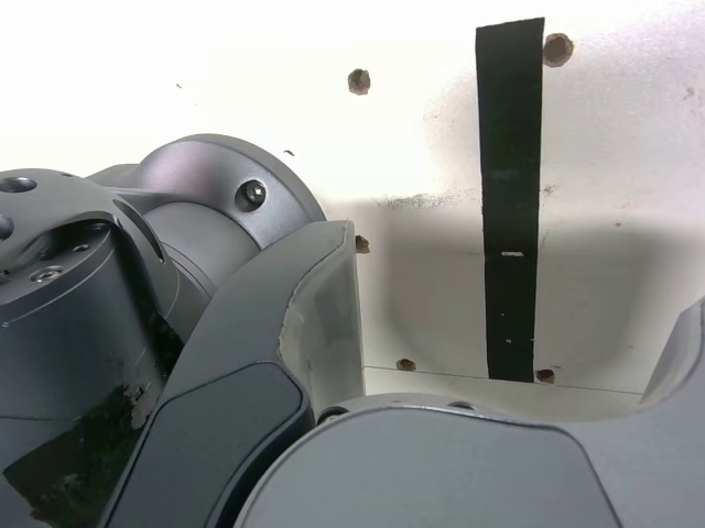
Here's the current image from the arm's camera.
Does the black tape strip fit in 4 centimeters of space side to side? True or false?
True.
